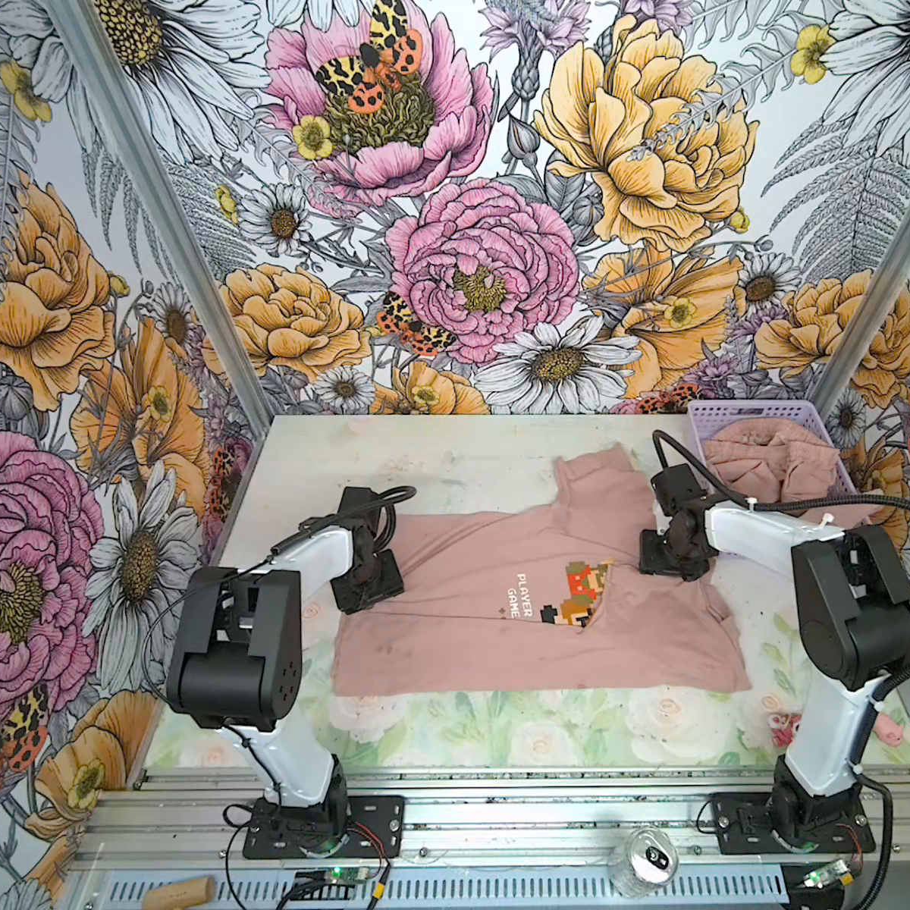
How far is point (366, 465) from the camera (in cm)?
116.3
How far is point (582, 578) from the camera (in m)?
0.994
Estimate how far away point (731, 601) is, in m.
0.963
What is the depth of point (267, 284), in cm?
103.2
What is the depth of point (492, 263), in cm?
100.4
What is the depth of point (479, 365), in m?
1.176
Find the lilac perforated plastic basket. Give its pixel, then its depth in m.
(705, 415), 1.180 m
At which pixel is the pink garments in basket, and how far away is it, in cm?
(765, 459), 107.4 cm
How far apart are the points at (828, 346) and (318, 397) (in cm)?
105.7
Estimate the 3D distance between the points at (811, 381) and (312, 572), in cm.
107.8
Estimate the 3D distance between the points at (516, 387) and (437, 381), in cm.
16.4
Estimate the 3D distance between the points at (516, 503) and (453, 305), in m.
0.389
